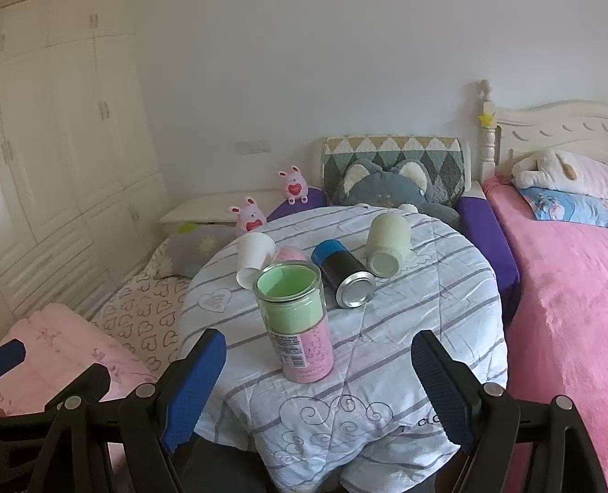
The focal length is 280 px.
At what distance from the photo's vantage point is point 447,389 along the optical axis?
0.243ft

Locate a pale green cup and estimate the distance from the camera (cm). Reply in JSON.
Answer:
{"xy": [388, 244], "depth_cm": 42.2}

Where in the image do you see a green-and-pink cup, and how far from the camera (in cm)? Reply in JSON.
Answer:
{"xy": [298, 319], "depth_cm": 25.1}

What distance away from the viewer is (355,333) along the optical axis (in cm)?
34.9

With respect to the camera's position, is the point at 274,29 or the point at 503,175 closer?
the point at 503,175

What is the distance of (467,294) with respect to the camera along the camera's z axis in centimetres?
36.8

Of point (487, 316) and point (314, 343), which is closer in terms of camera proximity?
point (314, 343)

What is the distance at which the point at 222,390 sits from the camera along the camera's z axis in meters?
0.313

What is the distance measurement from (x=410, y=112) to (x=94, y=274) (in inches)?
83.94

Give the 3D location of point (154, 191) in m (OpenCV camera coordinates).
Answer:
(-1.186, -0.446, 1.975)

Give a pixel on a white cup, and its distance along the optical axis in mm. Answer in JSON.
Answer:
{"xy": [253, 257], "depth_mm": 463}

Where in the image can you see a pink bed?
(595,312)

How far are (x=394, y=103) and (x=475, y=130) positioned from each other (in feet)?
1.373

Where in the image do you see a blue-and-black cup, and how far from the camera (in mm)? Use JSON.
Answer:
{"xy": [344, 274], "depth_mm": 379}

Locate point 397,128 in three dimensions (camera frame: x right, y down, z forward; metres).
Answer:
(0.454, -0.588, 1.255)

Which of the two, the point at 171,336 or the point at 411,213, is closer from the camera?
the point at 411,213

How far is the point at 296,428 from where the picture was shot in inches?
10.70

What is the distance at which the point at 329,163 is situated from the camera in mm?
1286

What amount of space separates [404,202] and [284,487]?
1.013 m

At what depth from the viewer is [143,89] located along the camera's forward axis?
5.470 feet

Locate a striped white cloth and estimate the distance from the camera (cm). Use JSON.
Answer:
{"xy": [413, 312], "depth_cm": 35.9}

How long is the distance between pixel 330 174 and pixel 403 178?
35.7cm

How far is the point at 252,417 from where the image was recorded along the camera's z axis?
29.1 centimetres
